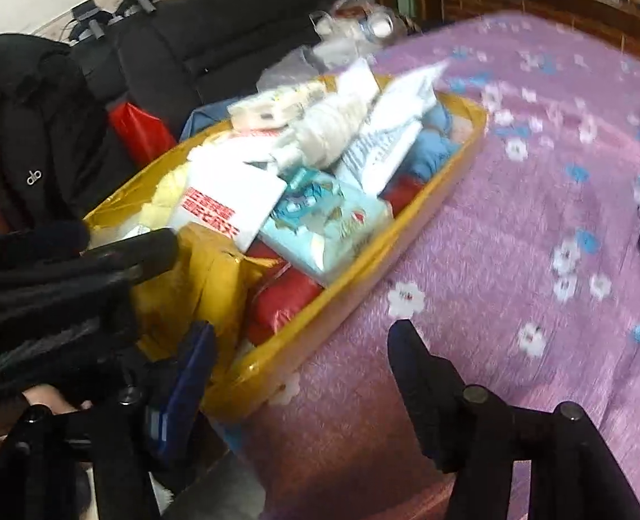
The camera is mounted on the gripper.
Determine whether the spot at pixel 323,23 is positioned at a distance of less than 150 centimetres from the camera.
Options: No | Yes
Yes
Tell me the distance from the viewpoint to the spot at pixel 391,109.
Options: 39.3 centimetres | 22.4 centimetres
22.4 centimetres
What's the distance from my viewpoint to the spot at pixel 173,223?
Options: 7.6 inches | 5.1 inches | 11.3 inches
7.6 inches
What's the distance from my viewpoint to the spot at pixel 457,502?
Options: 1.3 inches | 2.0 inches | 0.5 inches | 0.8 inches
2.0 inches
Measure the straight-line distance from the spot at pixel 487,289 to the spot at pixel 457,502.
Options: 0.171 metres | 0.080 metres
0.171 metres
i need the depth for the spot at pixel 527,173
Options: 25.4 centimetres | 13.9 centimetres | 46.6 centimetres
25.4 centimetres
